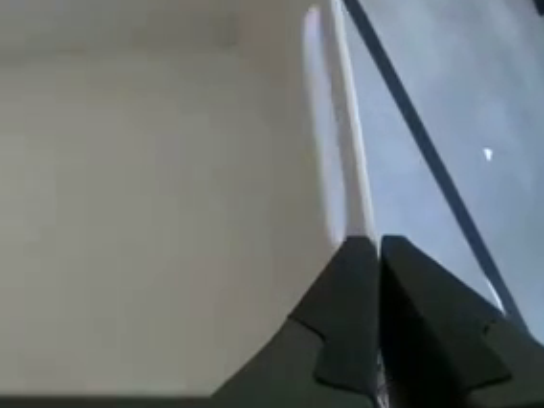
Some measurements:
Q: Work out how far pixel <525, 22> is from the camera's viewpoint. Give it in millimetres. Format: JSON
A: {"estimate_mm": 2067}
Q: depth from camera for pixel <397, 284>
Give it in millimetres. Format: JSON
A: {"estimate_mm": 87}
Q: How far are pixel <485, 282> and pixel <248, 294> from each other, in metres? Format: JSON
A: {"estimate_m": 1.555}
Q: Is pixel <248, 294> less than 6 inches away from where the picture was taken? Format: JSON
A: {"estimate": false}
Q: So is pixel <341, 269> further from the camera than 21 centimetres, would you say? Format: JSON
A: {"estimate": false}
